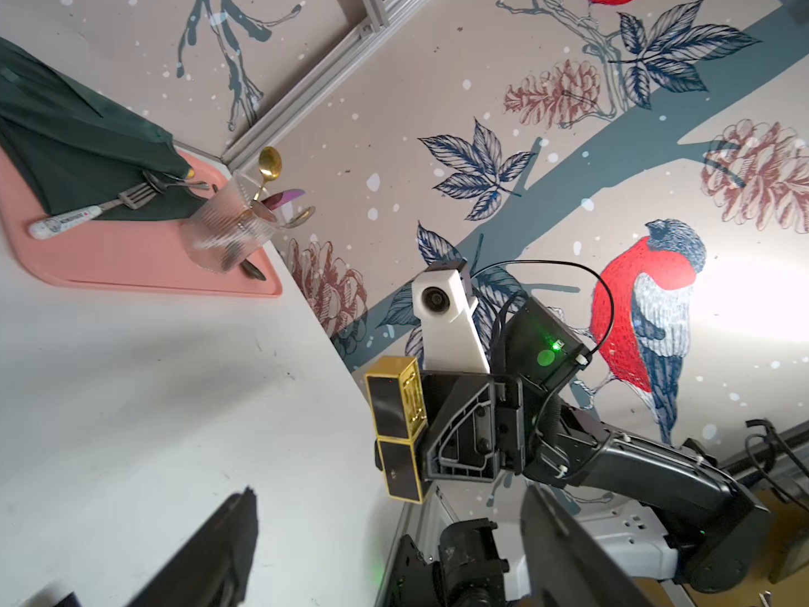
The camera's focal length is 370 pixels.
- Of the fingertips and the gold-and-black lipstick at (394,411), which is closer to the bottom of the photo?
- The fingertips.
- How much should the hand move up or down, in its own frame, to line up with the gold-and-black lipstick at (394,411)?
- Down by 54 millimeters.
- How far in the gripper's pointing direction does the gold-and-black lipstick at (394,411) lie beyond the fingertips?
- 88 millimeters.
